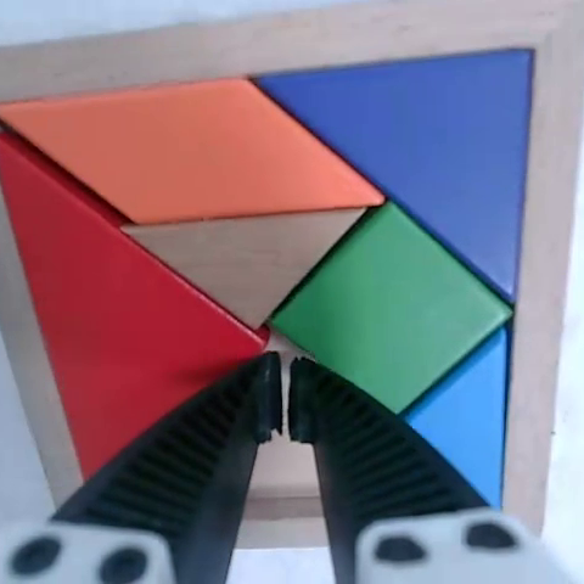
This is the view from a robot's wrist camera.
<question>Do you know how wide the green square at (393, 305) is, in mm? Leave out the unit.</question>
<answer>35</answer>
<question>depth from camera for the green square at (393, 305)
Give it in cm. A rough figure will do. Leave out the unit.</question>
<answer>11</answer>
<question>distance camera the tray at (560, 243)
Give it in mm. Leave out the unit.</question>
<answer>106</answer>
